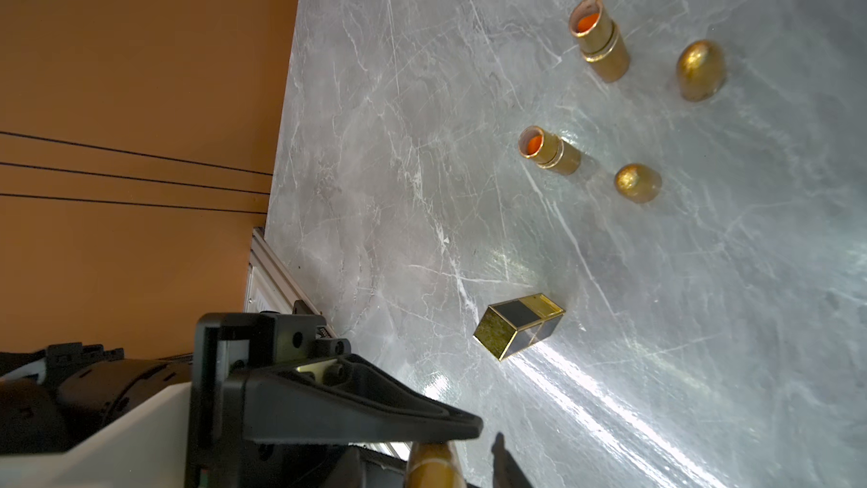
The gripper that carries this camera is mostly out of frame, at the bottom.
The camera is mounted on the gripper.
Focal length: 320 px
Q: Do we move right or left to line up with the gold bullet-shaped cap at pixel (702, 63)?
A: right
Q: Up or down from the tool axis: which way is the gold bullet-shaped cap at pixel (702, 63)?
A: up
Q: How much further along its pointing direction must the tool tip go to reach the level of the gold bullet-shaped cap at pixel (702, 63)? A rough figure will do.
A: 11 centimeters
